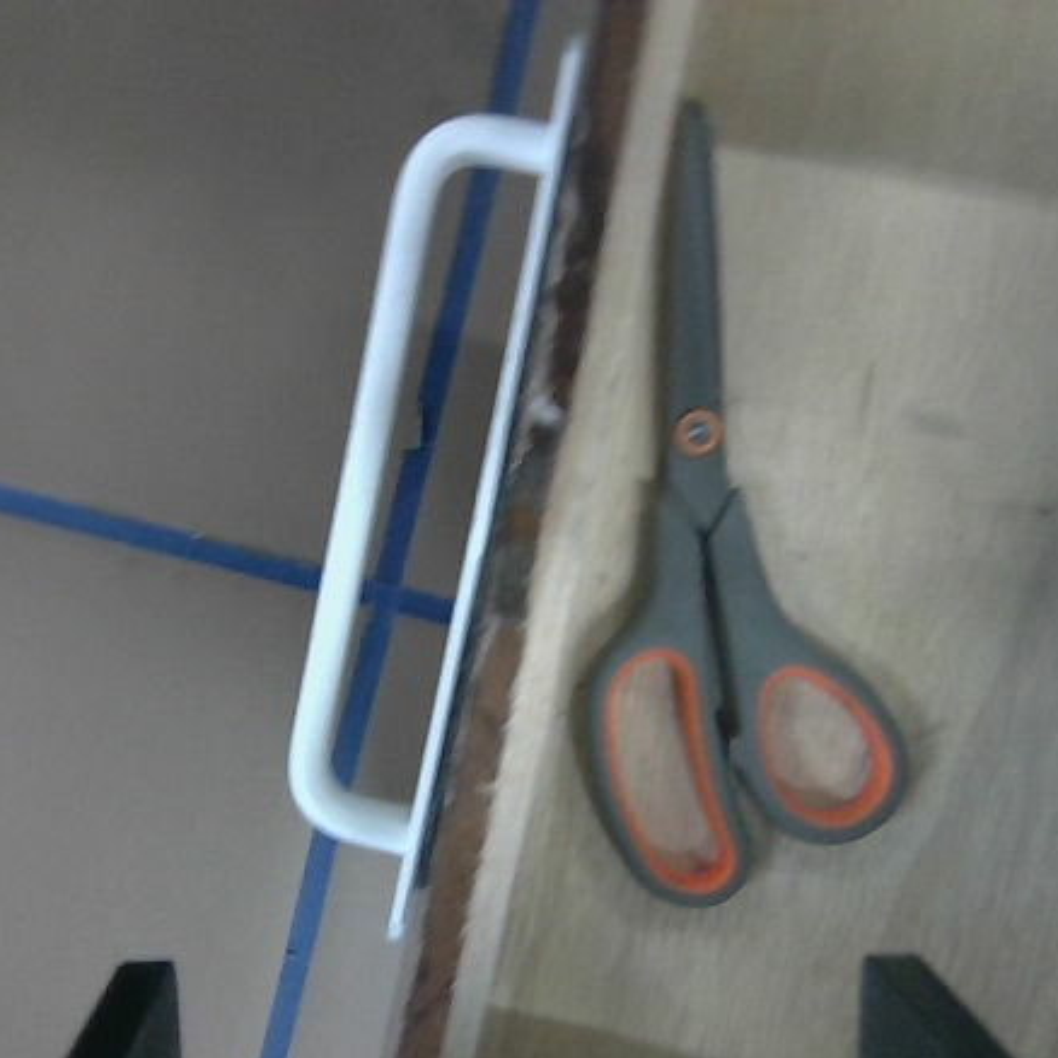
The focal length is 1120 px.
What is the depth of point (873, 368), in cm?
28.1
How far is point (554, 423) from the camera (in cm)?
22.1
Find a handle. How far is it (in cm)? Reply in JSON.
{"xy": [484, 138], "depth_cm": 24.4}
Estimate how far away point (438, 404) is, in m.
0.40
